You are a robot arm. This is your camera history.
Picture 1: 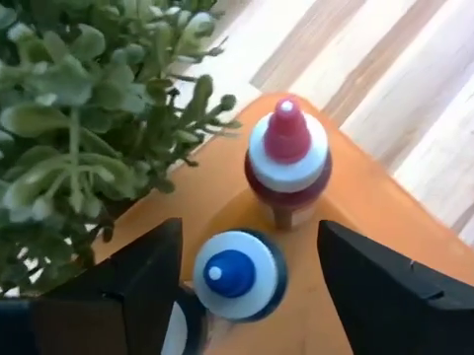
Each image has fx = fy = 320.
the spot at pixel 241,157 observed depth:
21.9 cm
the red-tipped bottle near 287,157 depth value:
10.8 cm
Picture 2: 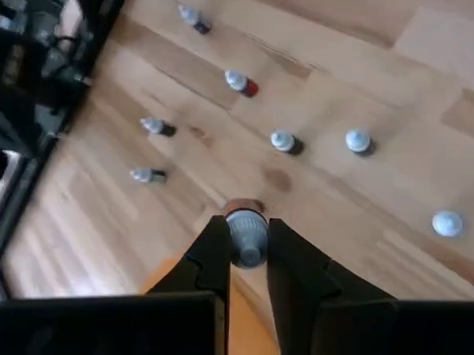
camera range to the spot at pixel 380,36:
30.1 cm
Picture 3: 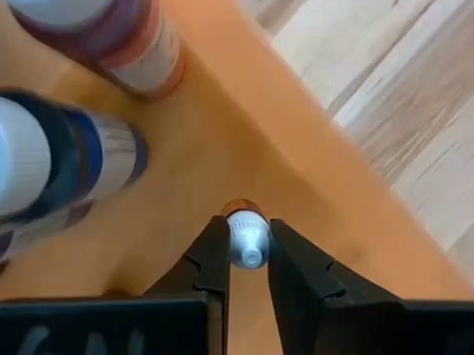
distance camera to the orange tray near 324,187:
16.0 cm
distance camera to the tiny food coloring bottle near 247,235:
9.7 cm
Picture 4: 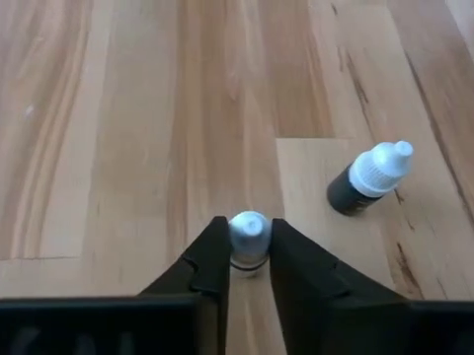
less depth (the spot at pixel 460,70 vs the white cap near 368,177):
The white cap near 368,177
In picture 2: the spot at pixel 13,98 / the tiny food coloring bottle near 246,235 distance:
36.4 cm
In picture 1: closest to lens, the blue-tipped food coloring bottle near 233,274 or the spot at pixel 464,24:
The blue-tipped food coloring bottle near 233,274
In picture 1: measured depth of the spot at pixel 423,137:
20.2 cm
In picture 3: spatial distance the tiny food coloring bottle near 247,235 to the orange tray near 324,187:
7.6 cm
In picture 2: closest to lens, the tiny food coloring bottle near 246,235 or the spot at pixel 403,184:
The tiny food coloring bottle near 246,235
